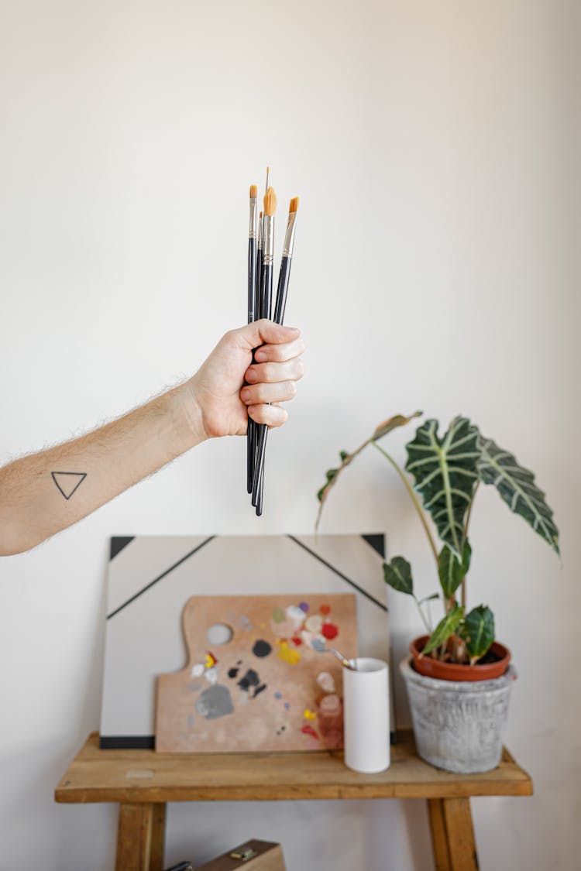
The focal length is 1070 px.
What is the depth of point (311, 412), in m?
1.491
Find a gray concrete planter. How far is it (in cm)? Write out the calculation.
Position in the image: (458, 719)
Edges: (400, 670), (502, 750)
Size in the image = sqrt((502 - 400)**2 + (750 - 670)**2) = 130 px
Actual size ~ 16.0 cm
Depth = focal length * actual size / size in the image = 1070 * 16.0 / 130 = 131.7 cm
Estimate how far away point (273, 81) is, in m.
1.487
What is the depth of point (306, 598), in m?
1.455
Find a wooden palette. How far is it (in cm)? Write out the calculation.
Position in the image: (258, 675)
Edges: (156, 725), (355, 626)
Size in the image = sqrt((355 - 156)**2 + (725 - 626)**2) = 222 px
Actual size ~ 29.5 cm
Depth = focal length * actual size / size in the image = 1070 * 29.5 / 222 = 142.2 cm
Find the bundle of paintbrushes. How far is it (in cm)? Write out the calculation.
Position in the image: (265, 311)
Edges: (257, 512), (267, 167)
Size in the image = sqrt((267 - 257)**2 + (512 - 167)**2) = 345 px
Actual size ~ 33.2 cm
Depth = focal length * actual size / size in the image = 1070 * 33.2 / 345 = 103.0 cm
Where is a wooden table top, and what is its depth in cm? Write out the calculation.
Position in the image: (271, 776)
Edges: (65, 776), (529, 780)
Size in the image = sqrt((529 - 65)**2 + (780 - 776)**2) = 464 px
Actual size ~ 57.0 cm
Depth = focal length * actual size / size in the image = 1070 * 57.0 / 464 = 131.4 cm
